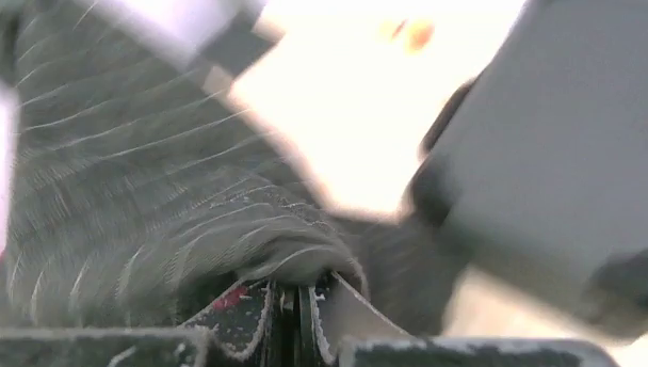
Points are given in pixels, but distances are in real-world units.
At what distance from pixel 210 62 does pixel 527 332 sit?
2.081 feet

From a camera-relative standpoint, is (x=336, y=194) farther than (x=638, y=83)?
Yes

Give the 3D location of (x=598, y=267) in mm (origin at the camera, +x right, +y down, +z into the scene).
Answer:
(198, 60, 338)

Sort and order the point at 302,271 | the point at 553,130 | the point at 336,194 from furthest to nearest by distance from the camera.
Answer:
1. the point at 336,194
2. the point at 553,130
3. the point at 302,271

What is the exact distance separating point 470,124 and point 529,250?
5.21 inches

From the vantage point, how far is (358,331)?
2.95 inches

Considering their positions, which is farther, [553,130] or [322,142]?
[322,142]

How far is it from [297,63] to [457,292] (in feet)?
1.428

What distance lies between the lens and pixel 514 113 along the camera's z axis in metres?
0.426

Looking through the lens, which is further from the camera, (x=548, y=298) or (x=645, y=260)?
(x=548, y=298)

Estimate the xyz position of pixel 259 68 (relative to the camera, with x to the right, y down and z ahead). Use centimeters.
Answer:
(-10.6, -18.7, 74.8)

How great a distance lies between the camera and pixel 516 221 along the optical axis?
37.0 centimetres

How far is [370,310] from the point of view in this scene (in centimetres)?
8.6

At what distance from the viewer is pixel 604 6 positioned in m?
0.464

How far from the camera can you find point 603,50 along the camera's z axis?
17.24 inches

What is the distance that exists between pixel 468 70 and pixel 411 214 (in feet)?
0.944

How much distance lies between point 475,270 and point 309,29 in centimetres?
49.9

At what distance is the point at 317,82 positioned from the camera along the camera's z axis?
688 mm

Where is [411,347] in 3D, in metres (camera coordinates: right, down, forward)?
(0.006, 0.012, 0.033)

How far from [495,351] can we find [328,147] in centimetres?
57.9

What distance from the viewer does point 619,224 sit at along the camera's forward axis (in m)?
0.351

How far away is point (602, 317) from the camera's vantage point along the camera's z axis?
36.5cm

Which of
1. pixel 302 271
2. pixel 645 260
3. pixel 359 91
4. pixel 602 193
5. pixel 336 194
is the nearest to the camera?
pixel 302 271
